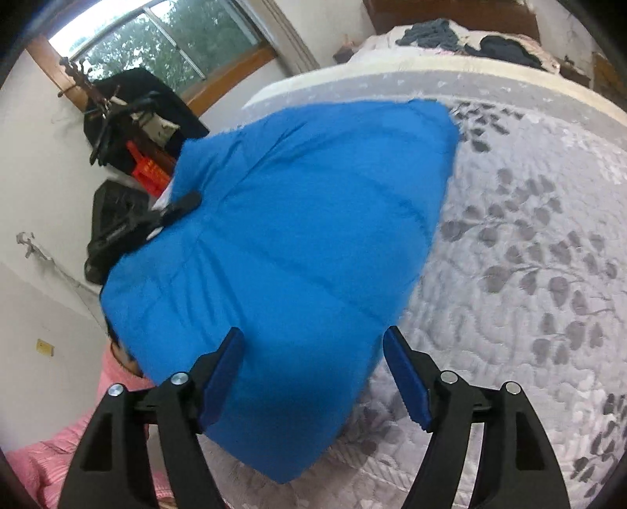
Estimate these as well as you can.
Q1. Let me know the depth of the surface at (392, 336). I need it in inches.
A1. About 4.1 in.

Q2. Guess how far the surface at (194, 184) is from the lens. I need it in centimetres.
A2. About 20.4 cm.

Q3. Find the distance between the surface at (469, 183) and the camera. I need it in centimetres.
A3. About 20.5 cm.

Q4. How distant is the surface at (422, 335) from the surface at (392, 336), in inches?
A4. About 3.3 in.

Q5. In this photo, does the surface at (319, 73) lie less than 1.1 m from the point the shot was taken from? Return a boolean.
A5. True

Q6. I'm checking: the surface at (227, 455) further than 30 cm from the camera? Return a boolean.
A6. False

